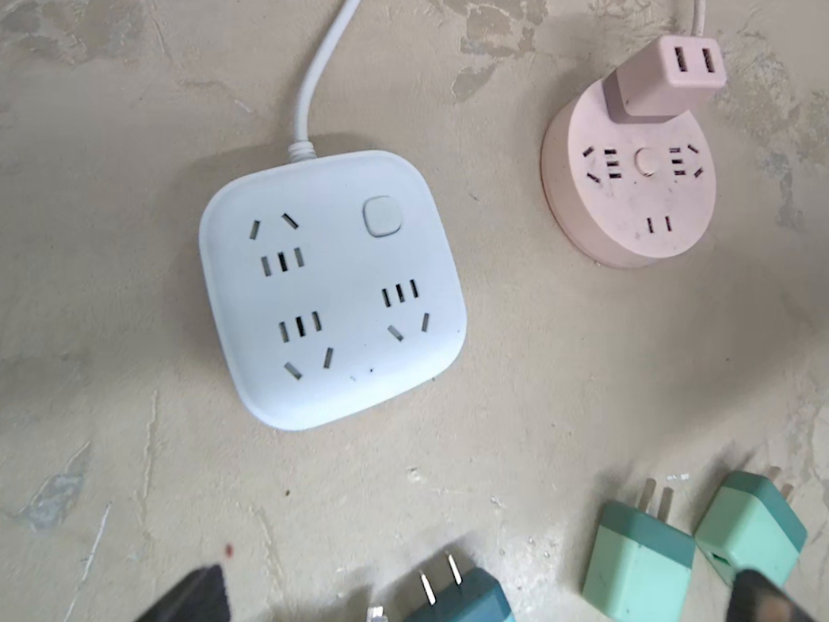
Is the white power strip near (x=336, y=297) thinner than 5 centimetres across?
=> No.
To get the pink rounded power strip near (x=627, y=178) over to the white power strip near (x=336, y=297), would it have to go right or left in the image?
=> left
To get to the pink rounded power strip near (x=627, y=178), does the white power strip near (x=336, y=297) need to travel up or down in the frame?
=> up
